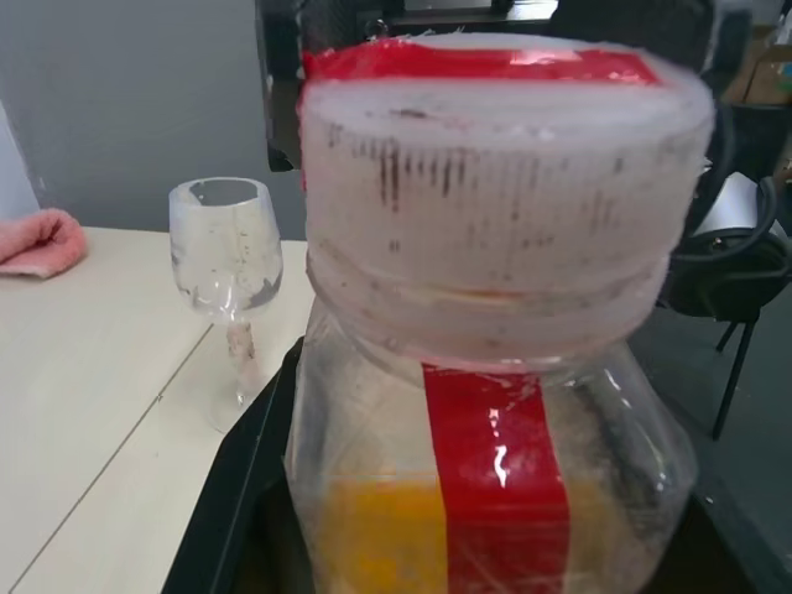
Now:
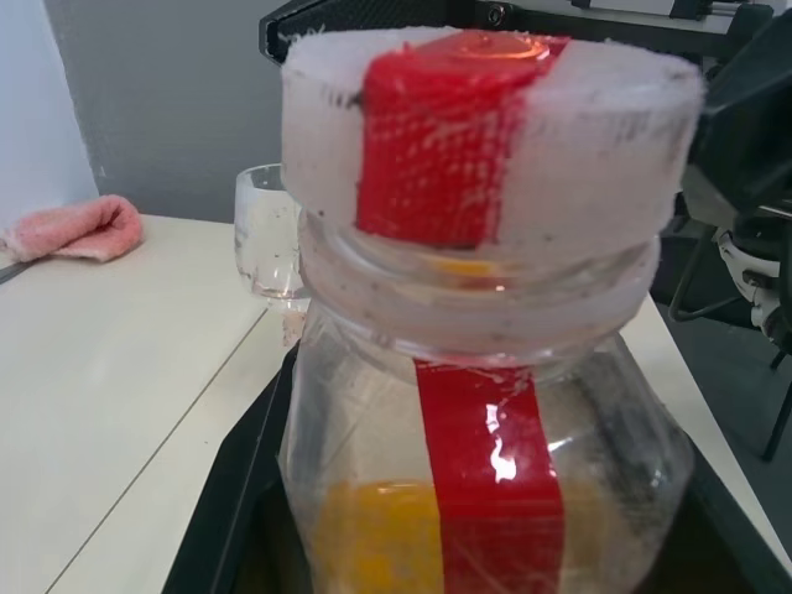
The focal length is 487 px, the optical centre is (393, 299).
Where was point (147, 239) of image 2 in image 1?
[91, 253]
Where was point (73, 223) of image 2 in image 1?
[9, 239]
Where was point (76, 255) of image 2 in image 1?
[14, 272]
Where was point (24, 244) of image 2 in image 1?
out of view
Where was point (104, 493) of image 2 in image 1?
[47, 517]
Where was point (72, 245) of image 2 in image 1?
[9, 262]
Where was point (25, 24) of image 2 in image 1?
out of view
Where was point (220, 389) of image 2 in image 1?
[169, 403]
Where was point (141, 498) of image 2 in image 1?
[87, 519]
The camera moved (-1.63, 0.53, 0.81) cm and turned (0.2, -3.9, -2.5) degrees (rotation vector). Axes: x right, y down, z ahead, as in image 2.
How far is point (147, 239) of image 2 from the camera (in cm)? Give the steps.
In image 1: (91, 253)
Lens distortion: small
Corrected for the turn = (91, 253) rotated by (-0.2, 3.9, 2.5) degrees = (137, 245)
Disparity in x = 137 - 147 = -10 px
Pixels from centre = 137 - 393 = -256 px
Depth = (focal length · move right - pixels from centre · move ahead) / disparity = (487 · (-1.63) - (-256) · 0.81) / (-10) = (-793.81 - (-207.36)) / (-10) = -586.45 / (-10) = 58.6 cm
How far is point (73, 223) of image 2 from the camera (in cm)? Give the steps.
In image 1: (9, 239)
Lens distortion: small
Corrected for the turn = (9, 239) rotated by (-0.2, 3.9, 2.5) degrees = (63, 228)
Disparity in x = 63 - 73 = -10 px
Pixels from centre = 63 - 393 = -330 px
Depth = (focal length · move right - pixels from centre · move ahead) / disparity = (487 · (-1.63) - (-330) · 0.81) / (-10) = (-793.81 - (-267.3)) / (-10) = -526.51 / (-10) = 52.7 cm
